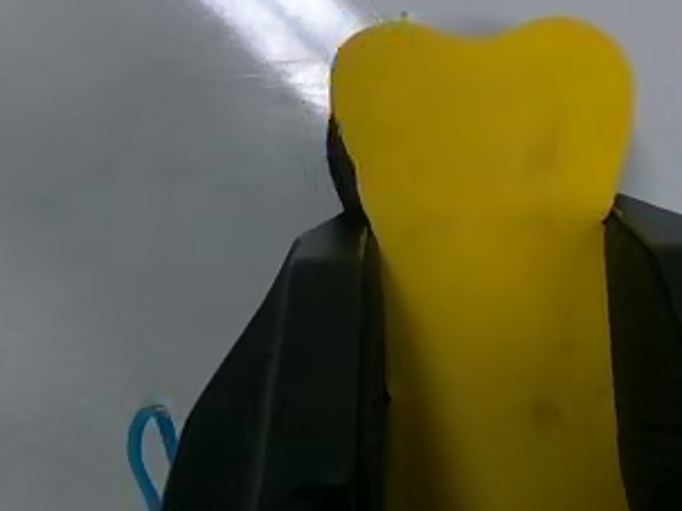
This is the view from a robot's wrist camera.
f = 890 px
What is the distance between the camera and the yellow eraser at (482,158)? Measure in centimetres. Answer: Roughly 9cm.
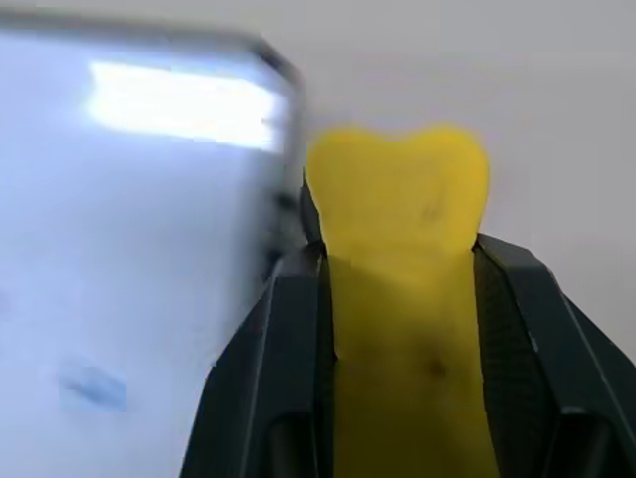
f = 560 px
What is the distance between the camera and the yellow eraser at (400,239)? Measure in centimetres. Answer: Roughly 9cm.
